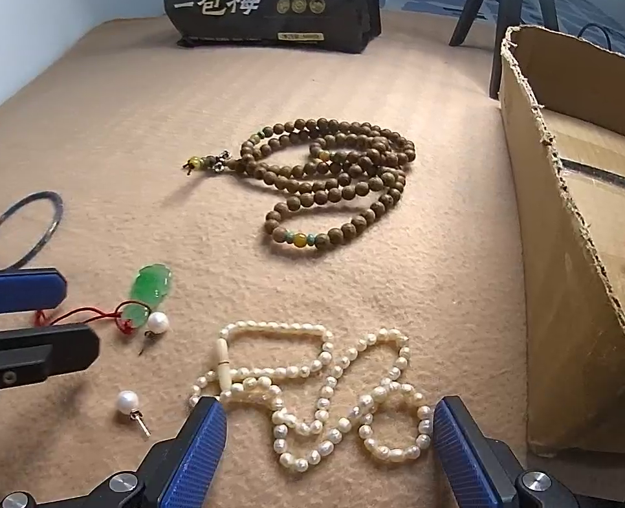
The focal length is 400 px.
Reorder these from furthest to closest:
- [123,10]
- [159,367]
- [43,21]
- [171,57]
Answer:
[123,10] → [43,21] → [171,57] → [159,367]

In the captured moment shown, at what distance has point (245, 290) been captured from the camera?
15.8cm

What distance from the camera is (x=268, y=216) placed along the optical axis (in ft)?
0.584

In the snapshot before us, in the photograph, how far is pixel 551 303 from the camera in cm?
10.3

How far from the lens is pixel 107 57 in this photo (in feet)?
1.419

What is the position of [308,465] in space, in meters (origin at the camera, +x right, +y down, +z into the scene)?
(-0.002, 0.065, 0.110)

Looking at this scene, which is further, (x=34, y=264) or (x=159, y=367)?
(x=34, y=264)

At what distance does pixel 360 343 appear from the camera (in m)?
0.135

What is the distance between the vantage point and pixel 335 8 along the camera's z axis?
316 mm

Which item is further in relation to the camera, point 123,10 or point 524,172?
point 123,10

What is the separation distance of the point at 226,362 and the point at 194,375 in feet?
0.048

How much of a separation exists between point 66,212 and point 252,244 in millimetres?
131

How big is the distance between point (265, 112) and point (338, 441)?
0.218 metres

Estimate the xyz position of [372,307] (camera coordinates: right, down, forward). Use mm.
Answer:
(23, 20, 148)

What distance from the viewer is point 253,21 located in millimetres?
358

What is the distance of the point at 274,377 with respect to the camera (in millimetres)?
130

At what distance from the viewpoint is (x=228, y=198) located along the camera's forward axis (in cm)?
19.8

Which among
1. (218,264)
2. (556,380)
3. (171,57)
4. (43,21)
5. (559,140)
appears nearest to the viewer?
(556,380)

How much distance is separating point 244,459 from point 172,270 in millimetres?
90

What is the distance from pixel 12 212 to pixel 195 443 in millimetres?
238

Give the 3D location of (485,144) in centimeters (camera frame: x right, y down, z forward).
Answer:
(10.4, -6.9, 22.1)

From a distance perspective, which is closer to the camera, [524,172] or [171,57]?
[524,172]

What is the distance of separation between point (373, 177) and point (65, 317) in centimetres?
16.3
